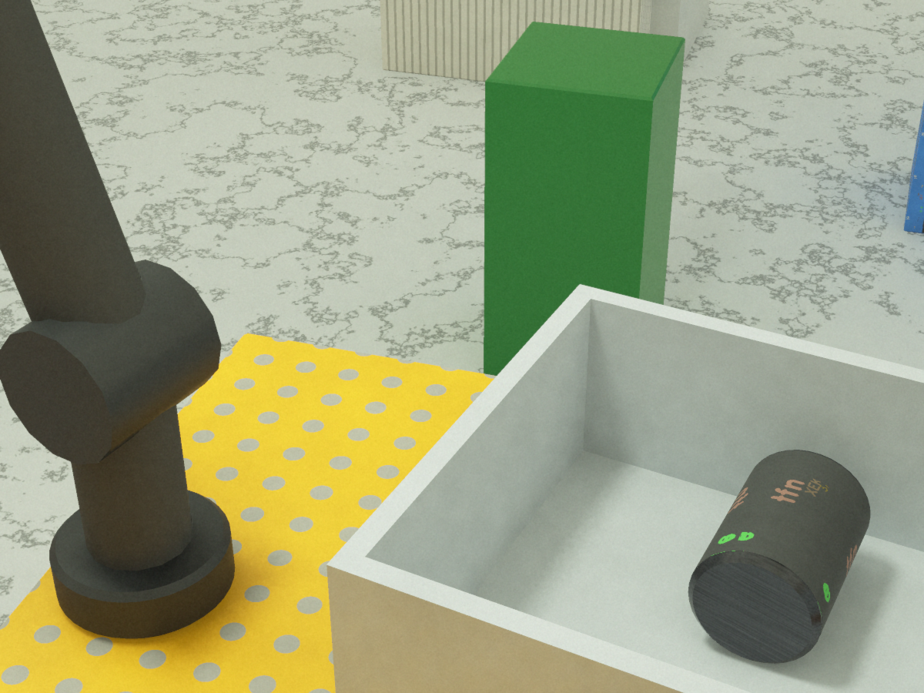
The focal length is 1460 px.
Input: From this vantage point, how far off is pixel (747, 426)?
Output: Roughly 895 mm.
Input: Which one is more in the foreground, pixel (105, 509) or pixel (898, 188)?
Output: Pixel (105, 509) is nearer the lens.
Input: Please determine how far apart the can at (780, 557) and pixel (715, 678) are.
Output: Around 80 mm.
Input: Estimate how far pixel (898, 188) lies from pixel (180, 159) in the physical scene.
Output: It comes to 1607 mm.
Input: Give me the depth of the can at (780, 557).
Output: Approximately 765 mm.
Input: Give the depth of pixel (715, 678) relative to the camera.
Output: Its depth is about 791 mm.
Input: Does the camera see pixel (101, 25) from a shorter distance than pixel (915, 471)?
Output: No
